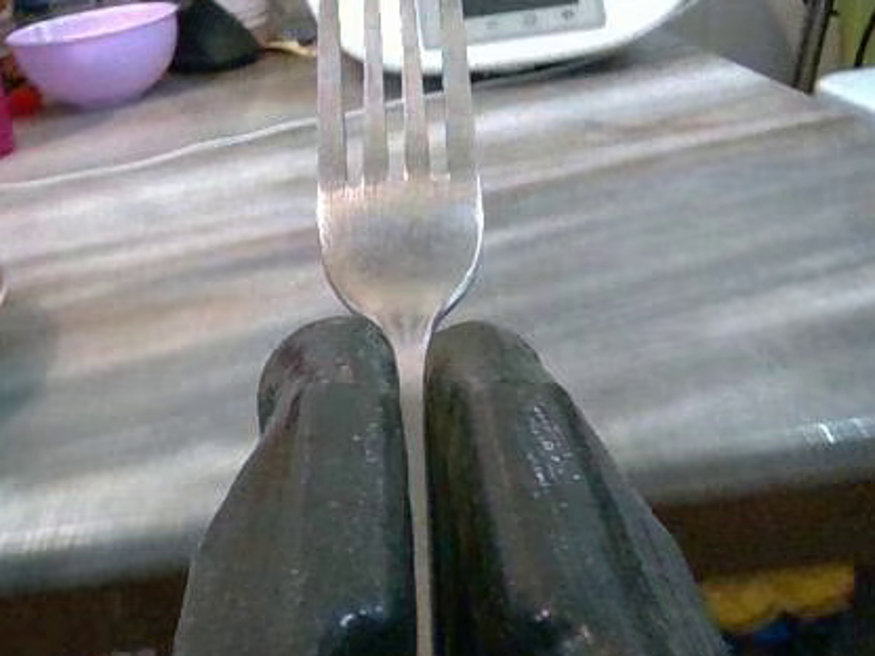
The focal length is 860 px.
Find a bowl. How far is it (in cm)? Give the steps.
Position in the image: (97, 57)
Endpoints: (25, 74), (175, 40)
Size in pixels = sqrt((175 - 25)^2 + (74 - 40)^2) = 154 px
Physical size: about 11.7 cm
Depth = focal length * physical size / size in pixels = 860 * 11.7 / 154 = 65.3 cm
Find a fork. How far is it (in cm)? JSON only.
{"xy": [402, 221], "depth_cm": 12.0}
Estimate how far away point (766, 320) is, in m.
0.281
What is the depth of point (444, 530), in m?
0.073
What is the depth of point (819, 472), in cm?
23.0
